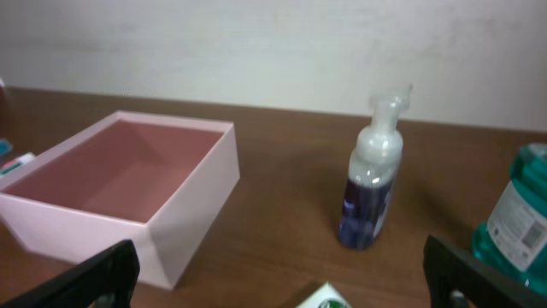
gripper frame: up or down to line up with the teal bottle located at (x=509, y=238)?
down
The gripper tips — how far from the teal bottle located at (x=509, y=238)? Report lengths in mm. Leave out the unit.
261
